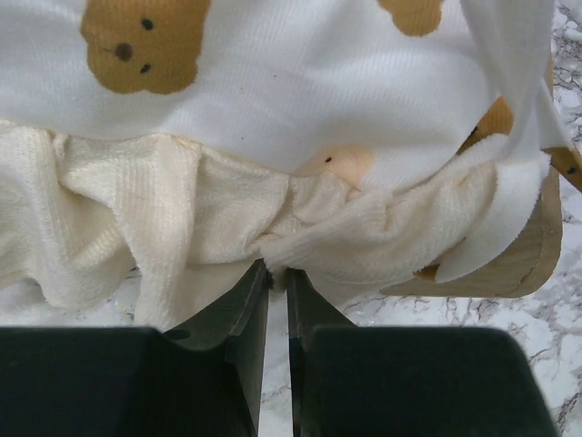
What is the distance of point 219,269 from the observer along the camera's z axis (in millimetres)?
147

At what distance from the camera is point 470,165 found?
0.395 feet

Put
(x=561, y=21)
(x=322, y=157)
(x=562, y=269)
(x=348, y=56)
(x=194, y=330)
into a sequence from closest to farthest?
(x=194, y=330)
(x=348, y=56)
(x=322, y=157)
(x=562, y=269)
(x=561, y=21)

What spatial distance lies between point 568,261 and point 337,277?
13.54 inches

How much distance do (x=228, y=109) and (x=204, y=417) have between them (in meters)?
0.089

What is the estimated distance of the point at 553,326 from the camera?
0.337 metres

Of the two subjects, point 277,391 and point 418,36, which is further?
point 277,391

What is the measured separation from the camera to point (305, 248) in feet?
0.418

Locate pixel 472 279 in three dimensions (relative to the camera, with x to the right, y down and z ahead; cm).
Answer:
(9.3, 2.9, 18.5)

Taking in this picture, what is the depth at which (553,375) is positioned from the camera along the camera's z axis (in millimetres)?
327

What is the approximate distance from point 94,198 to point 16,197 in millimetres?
30

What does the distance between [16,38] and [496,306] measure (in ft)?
1.208

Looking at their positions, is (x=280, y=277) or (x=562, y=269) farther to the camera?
(x=562, y=269)

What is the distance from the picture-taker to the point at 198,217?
134mm

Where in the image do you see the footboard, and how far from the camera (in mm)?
[523,255], 165 mm

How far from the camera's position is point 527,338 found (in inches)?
12.86

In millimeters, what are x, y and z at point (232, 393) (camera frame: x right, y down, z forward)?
(-12, 33, 68)

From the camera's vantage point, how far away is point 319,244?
12.6 centimetres
